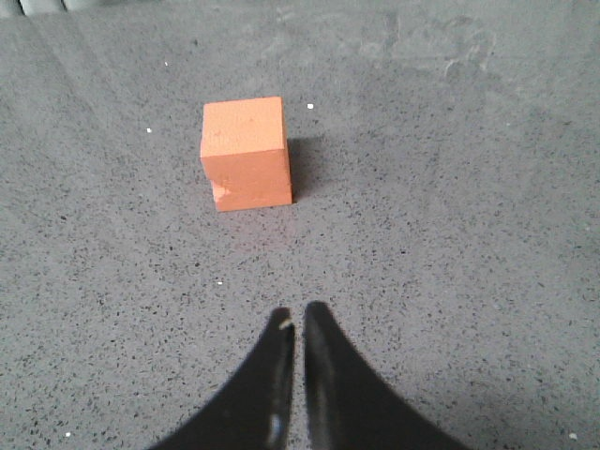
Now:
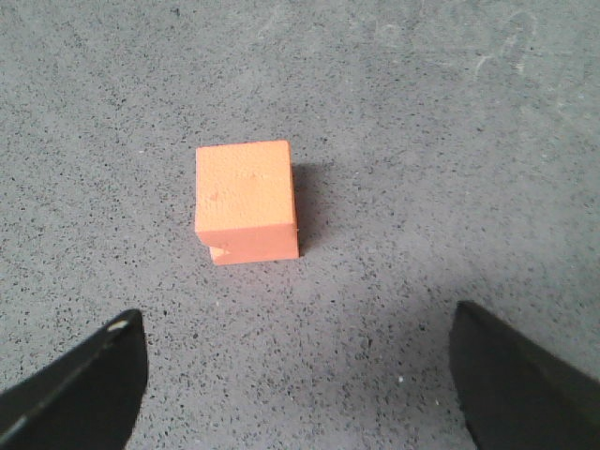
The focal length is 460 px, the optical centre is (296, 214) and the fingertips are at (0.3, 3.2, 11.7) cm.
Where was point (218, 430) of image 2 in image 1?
[214, 337]
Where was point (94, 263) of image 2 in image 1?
[111, 214]
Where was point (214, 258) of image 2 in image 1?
[216, 201]
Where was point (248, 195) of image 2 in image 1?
[246, 132]
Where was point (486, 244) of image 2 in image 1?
[458, 187]
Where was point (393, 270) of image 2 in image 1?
[376, 210]
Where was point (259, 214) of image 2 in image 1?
[255, 143]
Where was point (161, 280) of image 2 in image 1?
[169, 224]
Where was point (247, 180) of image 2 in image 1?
[246, 122]
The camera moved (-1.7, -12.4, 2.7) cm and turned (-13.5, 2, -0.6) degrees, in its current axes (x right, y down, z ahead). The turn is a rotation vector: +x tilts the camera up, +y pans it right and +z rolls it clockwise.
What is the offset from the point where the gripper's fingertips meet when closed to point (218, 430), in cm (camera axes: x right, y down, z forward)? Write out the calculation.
Match in image 1: (214, 337)
Lens distortion: small
With the camera's turn undone = (214, 337) rotated by (13.5, -2, 0.6) degrees = (200, 225)
Disparity in y = 225 - 430 = -205 px
Pixels from centre = 225 - 214 = 11 px
Depth = (focal length · move down - pixels from centre · move ahead) / disparity = (460 · (-12.4) - 11 · 2.7) / (-205) = (-5704 - 29.7) / (-205) = -5733.7 / (-205) = 28.0 cm
Right of the camera ≈ -4.7 cm
Down from the camera ≈ 13.0 cm
Offset = (right, down, depth) - fingertips = (-4.7, 13.0, 28.0) - (0.3, 3.2, 11.7) = (-5.0, 9.8, 16.3) cm
Would closing now pinch that exact spot? no
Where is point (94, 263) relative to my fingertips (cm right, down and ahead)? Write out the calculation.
Match in image 1: (111, 214)
Lens distortion: small
With the camera's turn undone = (111, 214) rotated by (13.5, -2, 0.6) degrees = (87, 101)
Disparity in y = 101 - 263 = -162 px
Pixels from centre = 101 - 214 = -113 px
Depth = (focal length · move down - pixels from centre · move ahead) / disparity = (460 · (-12.4) - (-113) · 2.7) / (-162) = (-5704 - (-305.1)) / (-162) = -5398.9 / (-162) = 33.3 cm
Right of the camera = (x - centre x) · depth / focal length = (94 - 296) · 33.3 / 460 = -14.6 cm
Down from the camera = (y - centre y) · depth / focal length = (263 - 214) · 33.3 / 460 = 3.5 cm
Offset = (right, down, depth) - fingertips = (-14.6, 3.5, 33.3) - (0.3, 3.2, 11.7) = (-14.9, 0.3, 21.6) cm
Would closing now pinch that exact spot? no
